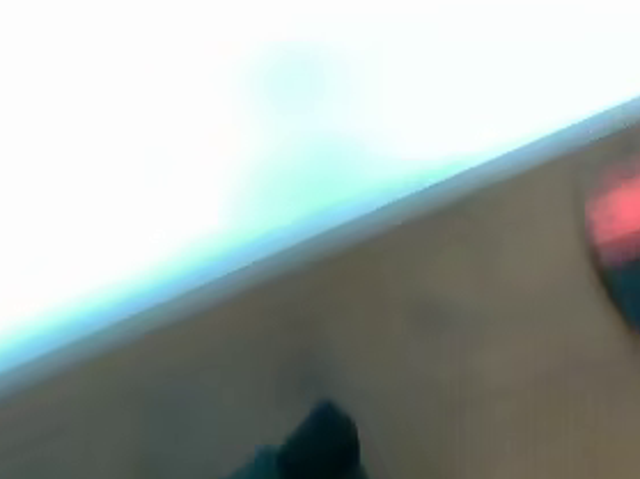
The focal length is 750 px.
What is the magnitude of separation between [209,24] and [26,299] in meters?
0.182

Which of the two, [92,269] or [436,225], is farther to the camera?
[436,225]

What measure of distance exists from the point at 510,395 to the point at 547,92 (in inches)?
6.63

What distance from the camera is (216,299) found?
0.428 metres

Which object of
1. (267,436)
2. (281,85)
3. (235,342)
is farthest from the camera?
(235,342)

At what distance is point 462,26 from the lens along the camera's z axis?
363 millimetres

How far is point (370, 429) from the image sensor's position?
1.226 feet

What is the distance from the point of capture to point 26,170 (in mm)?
323

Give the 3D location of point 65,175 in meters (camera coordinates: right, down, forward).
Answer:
(-0.115, -0.029, 0.334)

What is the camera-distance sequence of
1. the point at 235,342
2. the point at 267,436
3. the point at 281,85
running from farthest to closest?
the point at 235,342 → the point at 267,436 → the point at 281,85

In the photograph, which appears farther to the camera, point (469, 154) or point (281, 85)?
point (469, 154)

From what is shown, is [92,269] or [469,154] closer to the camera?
[92,269]

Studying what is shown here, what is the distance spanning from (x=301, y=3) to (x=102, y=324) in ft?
0.714

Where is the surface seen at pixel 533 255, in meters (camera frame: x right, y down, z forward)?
(0.116, 0.010, 0.413)

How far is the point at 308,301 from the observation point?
1.371 feet

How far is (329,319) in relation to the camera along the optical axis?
41.1 centimetres

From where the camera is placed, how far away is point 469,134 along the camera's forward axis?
1.394 feet

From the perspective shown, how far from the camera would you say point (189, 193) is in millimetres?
375

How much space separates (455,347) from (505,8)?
0.168 metres

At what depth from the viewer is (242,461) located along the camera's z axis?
0.374 metres

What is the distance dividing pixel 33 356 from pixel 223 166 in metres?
0.166

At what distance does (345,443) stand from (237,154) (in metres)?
0.154

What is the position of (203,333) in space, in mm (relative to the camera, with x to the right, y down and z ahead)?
(-67, 54, 417)
